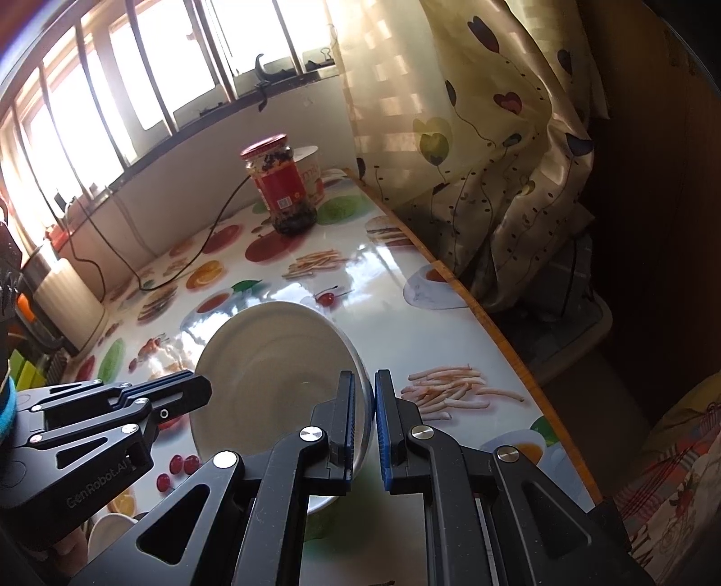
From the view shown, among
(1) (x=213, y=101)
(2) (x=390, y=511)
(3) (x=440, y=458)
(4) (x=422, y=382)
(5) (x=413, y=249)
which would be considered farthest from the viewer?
(1) (x=213, y=101)

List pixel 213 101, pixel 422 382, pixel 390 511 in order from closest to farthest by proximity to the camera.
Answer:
1. pixel 390 511
2. pixel 422 382
3. pixel 213 101

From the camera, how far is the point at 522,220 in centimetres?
33.9

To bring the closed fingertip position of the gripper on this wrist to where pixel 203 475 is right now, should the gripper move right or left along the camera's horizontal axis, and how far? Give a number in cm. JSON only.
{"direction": "left", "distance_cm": 4.3}

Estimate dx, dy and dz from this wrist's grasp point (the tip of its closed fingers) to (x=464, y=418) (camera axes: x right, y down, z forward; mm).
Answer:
(62, 31, 21)

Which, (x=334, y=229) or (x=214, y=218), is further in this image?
(x=214, y=218)

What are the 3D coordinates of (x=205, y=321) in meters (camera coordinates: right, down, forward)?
(-0.181, 0.017, 0.288)

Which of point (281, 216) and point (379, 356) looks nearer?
point (379, 356)

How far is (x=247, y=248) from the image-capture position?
0.385 metres

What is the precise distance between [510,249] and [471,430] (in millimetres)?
320

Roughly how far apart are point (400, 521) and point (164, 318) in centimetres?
37.7

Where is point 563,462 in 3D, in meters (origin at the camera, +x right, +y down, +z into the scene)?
(0.119, 0.091, 0.109)

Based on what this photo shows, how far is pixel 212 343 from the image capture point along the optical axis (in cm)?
14.8

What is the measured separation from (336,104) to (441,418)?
1.821 feet

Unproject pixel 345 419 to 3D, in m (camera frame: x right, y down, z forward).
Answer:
(-0.005, 0.037, 0.085)

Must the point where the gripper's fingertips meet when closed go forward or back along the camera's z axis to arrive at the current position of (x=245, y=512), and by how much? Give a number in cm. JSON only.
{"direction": "back", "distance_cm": 7.2}

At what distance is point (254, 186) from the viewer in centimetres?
50.5

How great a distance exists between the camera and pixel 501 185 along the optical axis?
363mm

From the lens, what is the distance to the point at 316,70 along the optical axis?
0.390 metres

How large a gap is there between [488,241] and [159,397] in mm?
441

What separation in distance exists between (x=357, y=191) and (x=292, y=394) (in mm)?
350

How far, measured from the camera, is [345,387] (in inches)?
4.12

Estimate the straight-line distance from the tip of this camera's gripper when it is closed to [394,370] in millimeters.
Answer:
63

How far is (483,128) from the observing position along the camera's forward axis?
1.080ft

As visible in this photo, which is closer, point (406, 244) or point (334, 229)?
point (406, 244)

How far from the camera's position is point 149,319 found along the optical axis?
0.334 m

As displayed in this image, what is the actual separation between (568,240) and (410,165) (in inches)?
14.63
